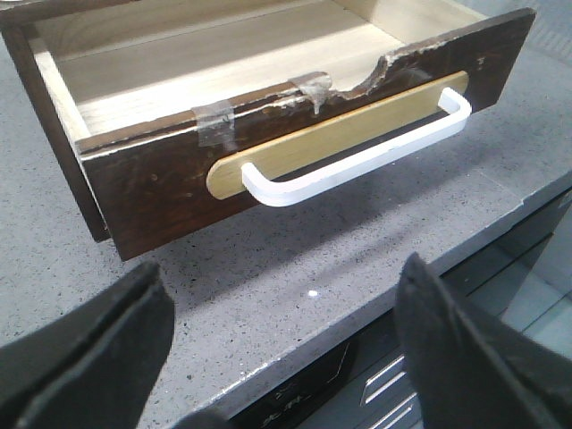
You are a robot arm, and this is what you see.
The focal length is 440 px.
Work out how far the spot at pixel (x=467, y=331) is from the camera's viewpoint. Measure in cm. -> 8.0 cm, roughly.
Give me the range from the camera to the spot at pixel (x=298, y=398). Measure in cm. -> Roughly 39.3 cm.
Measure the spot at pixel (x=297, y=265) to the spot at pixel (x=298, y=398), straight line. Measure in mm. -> I'd say 119 mm.
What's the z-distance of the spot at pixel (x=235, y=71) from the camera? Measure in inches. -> I'd say 15.1 in.
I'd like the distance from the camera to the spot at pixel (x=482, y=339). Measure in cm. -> About 7.6 cm from the camera.
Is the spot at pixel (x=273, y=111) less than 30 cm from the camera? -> yes
